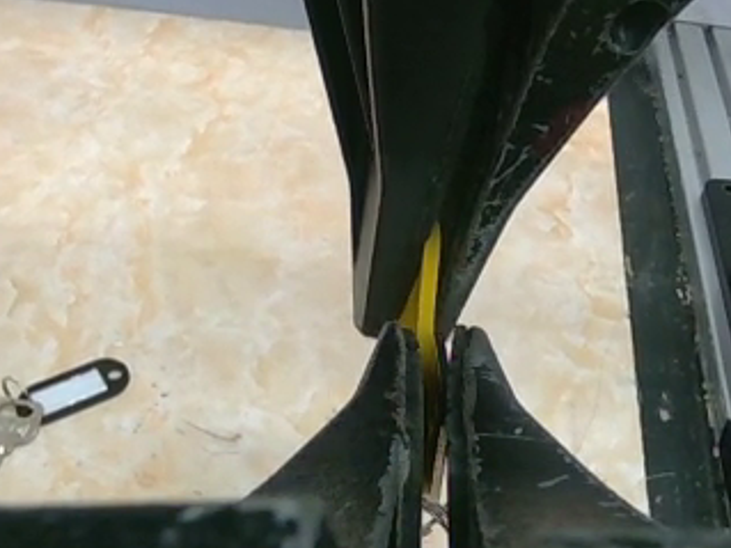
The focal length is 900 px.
lens-to-pixel (445, 285) distance	15 cm
Euclidean distance pixel (273, 147) to pixel (108, 423)	21 cm
3D distance between pixel (633, 503) and pixel (590, 202)	20 cm
pixel (562, 253) depth estimate	49 cm
camera proximity pixel (633, 503) vs pixel (92, 81)	pixel (633, 503)
distance camera to pixel (590, 202)	52 cm
pixel (273, 147) depth (from camera)	55 cm
